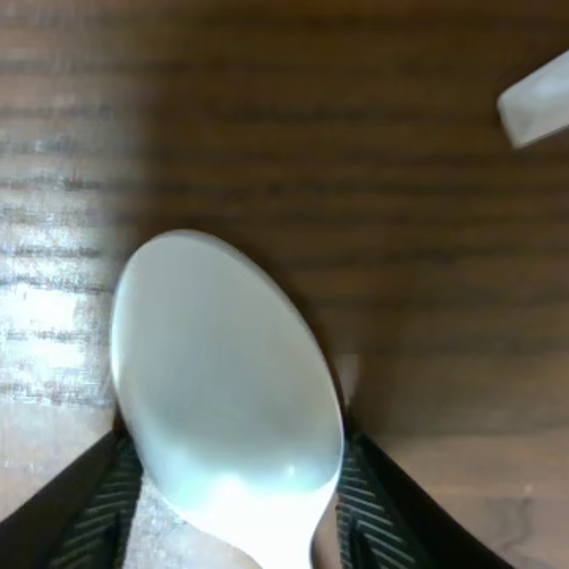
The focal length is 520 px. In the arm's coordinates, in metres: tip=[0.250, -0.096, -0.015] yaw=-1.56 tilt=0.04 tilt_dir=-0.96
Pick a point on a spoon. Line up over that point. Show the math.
Spoon: at (223, 384)
Spot straight below the gripper: (232, 470)
Gap right in the picture ≈ -0.002 m
Gap up in the picture ≈ 0.022 m
Picture right, in the arm's axes = (cos(yaw), sin(yaw)) = (cos(-1.56), sin(-1.56)) = (0.011, -1.000)
Picture up, in the arm's axes = (-sin(yaw), cos(yaw)) = (1.000, 0.011)
Move = gap right * picture right + gap up * picture up = -0.002 * (0.011, -1.000) + 0.022 * (1.000, 0.011) = (0.022, 0.002) m
New position = tip + move = (0.250, -0.096) + (0.022, 0.002) = (0.272, -0.094) m
Distance to move = sqrt(0.022^2 + 0.002^2) = 0.022 m
Lined up already (within 0.02 m)? 0.022 >= 0.02, so no
